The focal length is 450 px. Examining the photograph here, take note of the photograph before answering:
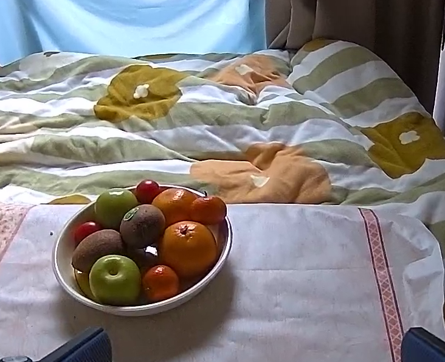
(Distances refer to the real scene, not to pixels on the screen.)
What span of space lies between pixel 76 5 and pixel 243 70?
79.6cm

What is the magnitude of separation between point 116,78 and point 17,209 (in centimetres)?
74.9

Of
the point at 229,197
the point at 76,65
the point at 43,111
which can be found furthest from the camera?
the point at 76,65

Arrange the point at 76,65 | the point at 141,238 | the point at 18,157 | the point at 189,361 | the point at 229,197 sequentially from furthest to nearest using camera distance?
the point at 76,65, the point at 18,157, the point at 229,197, the point at 141,238, the point at 189,361

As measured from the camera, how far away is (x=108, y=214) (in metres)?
0.511

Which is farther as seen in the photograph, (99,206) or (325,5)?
(325,5)

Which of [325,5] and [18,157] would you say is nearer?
[18,157]

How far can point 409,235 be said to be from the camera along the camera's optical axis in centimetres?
49.5

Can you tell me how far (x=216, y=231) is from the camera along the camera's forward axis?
0.507 meters

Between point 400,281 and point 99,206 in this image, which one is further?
point 99,206

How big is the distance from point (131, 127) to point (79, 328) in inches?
29.09

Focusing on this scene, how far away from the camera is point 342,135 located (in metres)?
0.987

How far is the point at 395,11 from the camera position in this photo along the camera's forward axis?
4.486 feet

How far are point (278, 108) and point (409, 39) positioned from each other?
0.694 metres

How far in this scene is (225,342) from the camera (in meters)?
0.411

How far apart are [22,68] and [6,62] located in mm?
338

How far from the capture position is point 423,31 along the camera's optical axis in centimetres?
137.5

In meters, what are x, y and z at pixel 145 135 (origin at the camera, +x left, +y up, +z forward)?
(0.184, 0.109, 1.076)

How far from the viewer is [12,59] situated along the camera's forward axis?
175.0cm

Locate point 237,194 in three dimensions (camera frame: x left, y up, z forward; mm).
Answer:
(-27, -25, 873)

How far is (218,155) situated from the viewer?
1.011 metres

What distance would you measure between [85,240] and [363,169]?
631 mm

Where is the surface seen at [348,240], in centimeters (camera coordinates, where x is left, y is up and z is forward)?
(-14.7, -6.8, 51.1)
